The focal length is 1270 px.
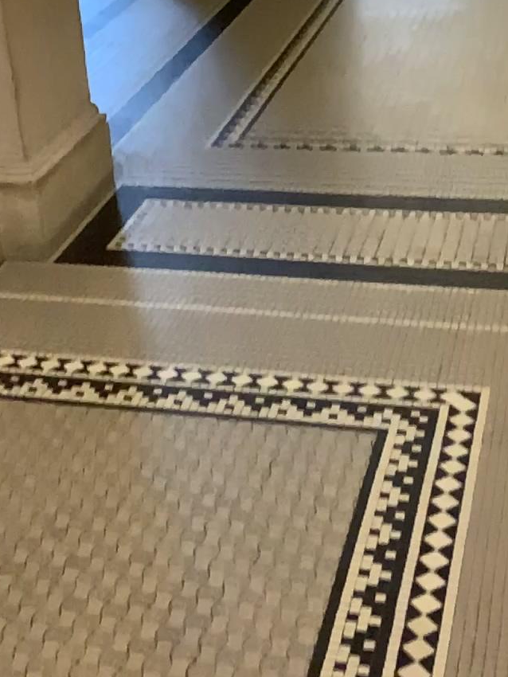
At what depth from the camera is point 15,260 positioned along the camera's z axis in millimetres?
3616

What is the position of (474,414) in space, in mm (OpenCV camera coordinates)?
(483, 168, 2786)

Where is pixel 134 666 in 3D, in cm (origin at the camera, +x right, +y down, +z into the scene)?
(-20, 56, 216)

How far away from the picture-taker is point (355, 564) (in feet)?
7.77

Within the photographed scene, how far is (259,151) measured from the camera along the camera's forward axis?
4300 millimetres

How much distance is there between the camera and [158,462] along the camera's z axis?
2.70 meters

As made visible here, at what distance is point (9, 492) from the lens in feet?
8.65

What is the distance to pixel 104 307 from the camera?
335 centimetres

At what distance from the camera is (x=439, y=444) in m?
2.70

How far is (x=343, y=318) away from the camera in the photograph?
321cm

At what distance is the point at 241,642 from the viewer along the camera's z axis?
7.22 feet

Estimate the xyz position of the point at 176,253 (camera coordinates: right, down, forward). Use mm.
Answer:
(-223, -242, 3630)
